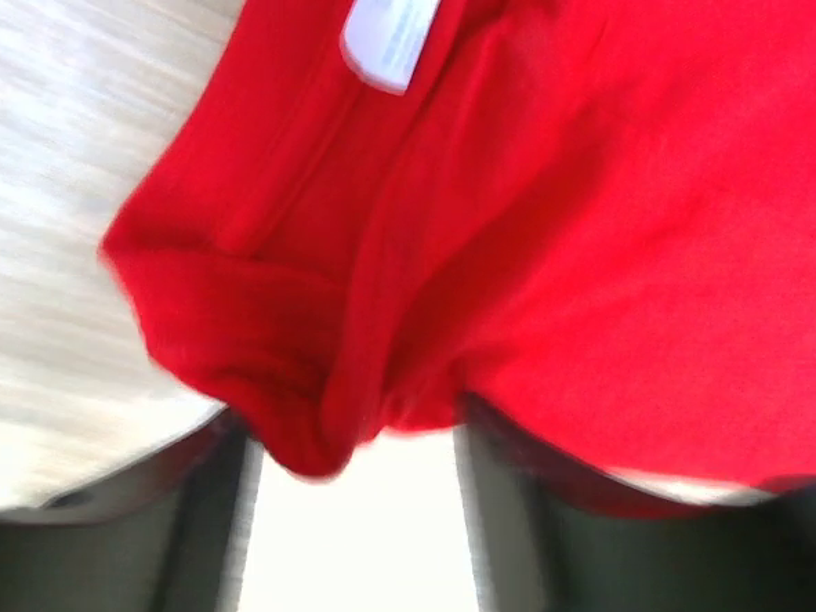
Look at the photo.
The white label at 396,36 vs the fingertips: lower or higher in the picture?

higher

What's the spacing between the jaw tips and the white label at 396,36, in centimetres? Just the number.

8.9

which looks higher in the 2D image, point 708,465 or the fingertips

the fingertips

